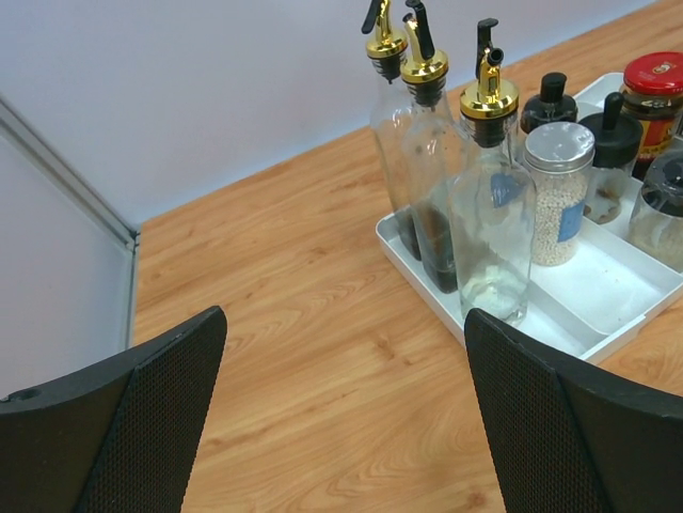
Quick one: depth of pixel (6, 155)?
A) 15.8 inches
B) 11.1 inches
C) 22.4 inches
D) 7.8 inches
C
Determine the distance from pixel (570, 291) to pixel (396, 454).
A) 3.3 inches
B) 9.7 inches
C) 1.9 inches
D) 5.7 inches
B
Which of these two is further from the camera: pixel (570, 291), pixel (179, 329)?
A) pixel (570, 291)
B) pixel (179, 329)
A
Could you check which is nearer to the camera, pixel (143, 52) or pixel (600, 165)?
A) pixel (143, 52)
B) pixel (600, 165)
B
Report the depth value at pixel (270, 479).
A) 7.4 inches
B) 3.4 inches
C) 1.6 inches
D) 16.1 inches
D
